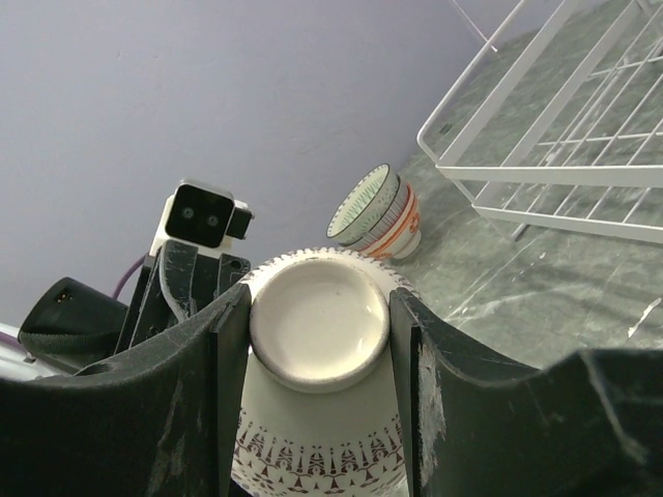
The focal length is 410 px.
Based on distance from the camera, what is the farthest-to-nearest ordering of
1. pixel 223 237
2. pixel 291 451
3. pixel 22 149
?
pixel 22 149 → pixel 223 237 → pixel 291 451

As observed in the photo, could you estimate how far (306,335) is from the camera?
14.4 cm

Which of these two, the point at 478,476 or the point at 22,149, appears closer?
the point at 478,476

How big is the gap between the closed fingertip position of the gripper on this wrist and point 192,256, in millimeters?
146

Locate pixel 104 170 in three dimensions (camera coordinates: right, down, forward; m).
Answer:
(-0.362, -0.116, 0.622)

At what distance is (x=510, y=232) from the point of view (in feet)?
1.303

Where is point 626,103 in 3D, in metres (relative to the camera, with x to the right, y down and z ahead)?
(0.273, -0.136, 0.383)

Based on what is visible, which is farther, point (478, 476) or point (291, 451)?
point (291, 451)

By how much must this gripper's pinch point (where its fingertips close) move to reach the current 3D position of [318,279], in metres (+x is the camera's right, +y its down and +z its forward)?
(-0.005, -0.004, 0.009)

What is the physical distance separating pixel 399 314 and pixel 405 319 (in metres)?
0.011

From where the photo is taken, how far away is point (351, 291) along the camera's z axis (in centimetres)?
15.5

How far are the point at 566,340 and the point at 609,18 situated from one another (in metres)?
0.451

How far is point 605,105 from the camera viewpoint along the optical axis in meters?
0.407

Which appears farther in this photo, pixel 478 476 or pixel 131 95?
pixel 131 95

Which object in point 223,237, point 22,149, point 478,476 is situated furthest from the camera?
point 22,149

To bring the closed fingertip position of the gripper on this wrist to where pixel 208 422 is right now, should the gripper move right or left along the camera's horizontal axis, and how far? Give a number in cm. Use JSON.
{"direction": "left", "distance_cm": 2.8}

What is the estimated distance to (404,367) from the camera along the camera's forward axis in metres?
0.121

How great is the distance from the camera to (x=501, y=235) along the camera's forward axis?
391 millimetres

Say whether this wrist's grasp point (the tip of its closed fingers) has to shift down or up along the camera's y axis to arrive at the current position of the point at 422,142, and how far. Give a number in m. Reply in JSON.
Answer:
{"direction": "up", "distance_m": 0.102}

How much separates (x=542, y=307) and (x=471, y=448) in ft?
0.934

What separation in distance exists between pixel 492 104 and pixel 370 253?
21.1cm

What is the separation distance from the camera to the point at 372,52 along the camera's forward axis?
708 mm

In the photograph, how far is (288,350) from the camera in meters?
0.139

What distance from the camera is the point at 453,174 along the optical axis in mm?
329

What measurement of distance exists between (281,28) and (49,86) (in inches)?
13.99

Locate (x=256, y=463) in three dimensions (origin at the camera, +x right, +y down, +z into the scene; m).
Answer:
(-0.029, 0.075, 0.140)

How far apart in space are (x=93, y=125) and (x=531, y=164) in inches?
23.96
